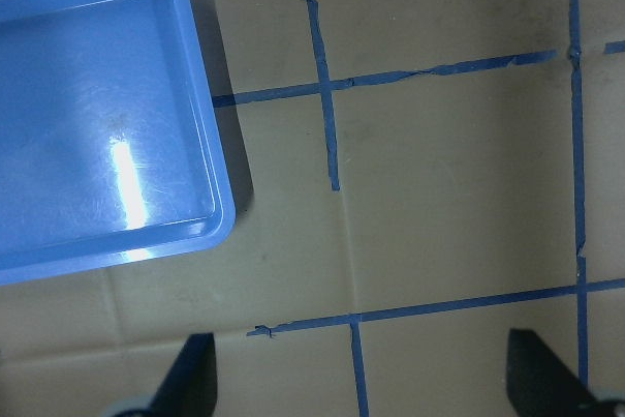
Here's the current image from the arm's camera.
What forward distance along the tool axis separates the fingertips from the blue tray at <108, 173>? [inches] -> 12.2 inches.
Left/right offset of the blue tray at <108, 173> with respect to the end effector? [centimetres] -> Left 22.1 centimetres.
